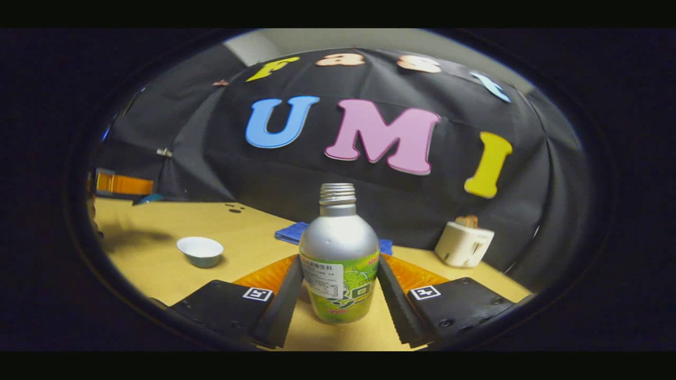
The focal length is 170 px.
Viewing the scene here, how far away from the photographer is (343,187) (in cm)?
11.6

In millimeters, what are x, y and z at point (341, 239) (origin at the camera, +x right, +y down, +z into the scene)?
(1, 32, 100)

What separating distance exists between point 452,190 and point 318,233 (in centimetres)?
59.1

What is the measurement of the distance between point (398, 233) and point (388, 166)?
0.904 ft

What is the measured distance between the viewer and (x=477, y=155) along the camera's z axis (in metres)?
0.471

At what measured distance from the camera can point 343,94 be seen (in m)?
0.529

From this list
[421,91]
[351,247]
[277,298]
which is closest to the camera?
[277,298]

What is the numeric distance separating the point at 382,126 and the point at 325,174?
0.913 feet

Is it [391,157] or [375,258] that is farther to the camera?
[391,157]

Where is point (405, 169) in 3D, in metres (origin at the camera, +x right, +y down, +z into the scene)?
(0.227, -0.095, 0.537)

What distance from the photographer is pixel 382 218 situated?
58.0 cm

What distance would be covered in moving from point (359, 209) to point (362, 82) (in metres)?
0.558

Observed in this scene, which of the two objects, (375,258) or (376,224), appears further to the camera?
(376,224)

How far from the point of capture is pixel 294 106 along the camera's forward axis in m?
0.556

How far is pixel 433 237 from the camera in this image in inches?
22.02

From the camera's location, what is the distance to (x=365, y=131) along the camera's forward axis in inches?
21.23

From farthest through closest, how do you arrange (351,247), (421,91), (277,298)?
1. (421,91)
2. (351,247)
3. (277,298)

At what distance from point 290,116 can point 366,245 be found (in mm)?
629

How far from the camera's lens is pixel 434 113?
0.483m

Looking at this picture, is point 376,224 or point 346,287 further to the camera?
point 376,224

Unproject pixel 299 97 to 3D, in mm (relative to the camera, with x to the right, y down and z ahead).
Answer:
(-157, -431, 548)

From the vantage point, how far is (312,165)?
59.0cm

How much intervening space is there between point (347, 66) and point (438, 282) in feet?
2.590
